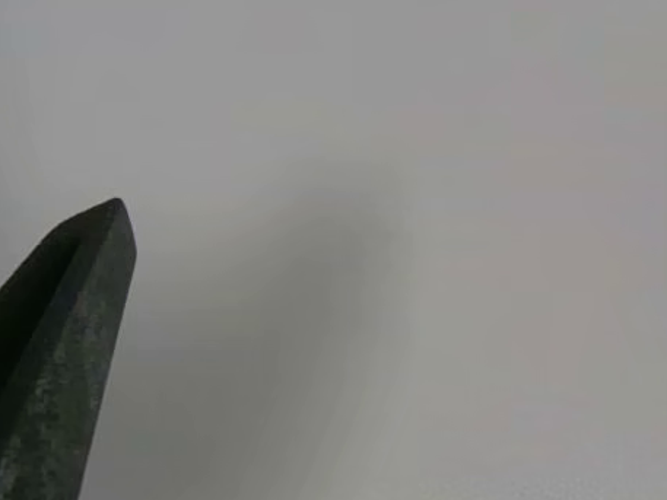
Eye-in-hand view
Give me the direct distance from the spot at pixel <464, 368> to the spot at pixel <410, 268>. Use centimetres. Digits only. 2.9
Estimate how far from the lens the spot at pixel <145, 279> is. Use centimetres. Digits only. 24.2
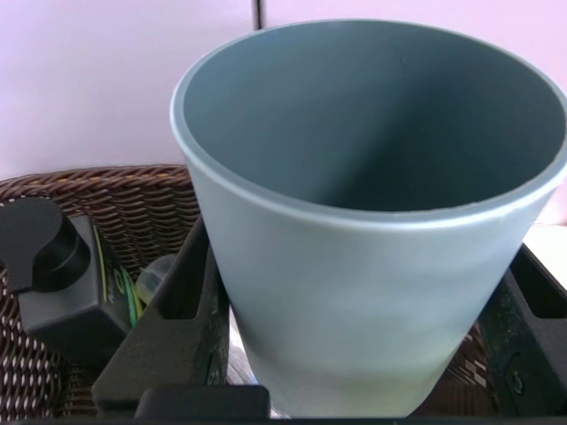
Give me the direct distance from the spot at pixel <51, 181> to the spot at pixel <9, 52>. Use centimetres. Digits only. 7.6
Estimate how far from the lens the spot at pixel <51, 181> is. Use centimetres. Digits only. 25.4
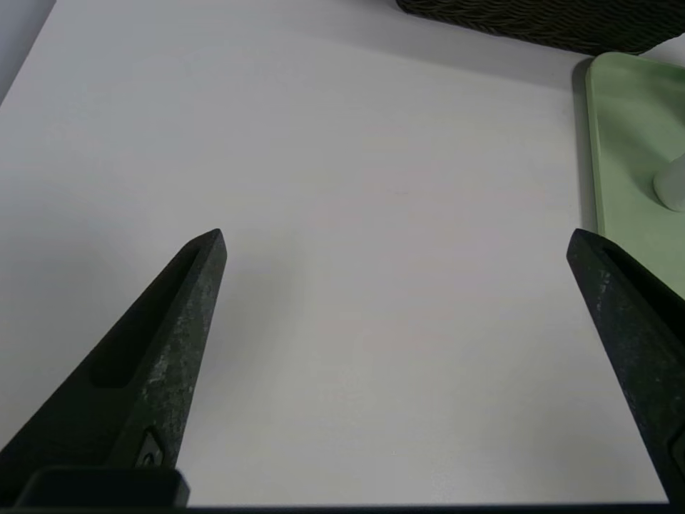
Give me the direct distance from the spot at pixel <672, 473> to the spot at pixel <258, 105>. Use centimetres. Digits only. 32.7
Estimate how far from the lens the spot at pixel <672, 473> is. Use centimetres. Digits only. 8.1
